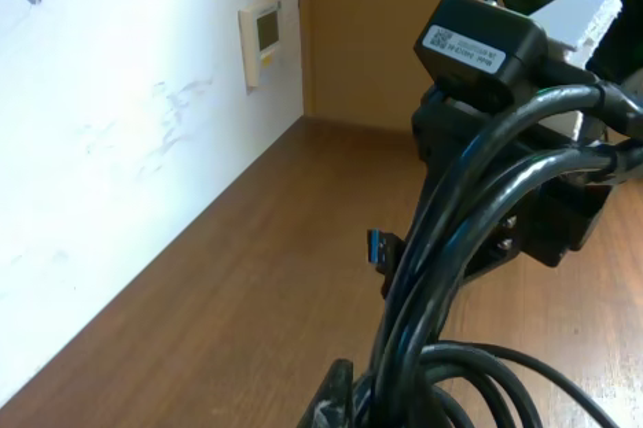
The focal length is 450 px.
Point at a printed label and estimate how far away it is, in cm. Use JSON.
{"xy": [465, 50], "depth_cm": 15.3}
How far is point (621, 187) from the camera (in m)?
0.86
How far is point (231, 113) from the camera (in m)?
0.73
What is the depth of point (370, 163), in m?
0.86
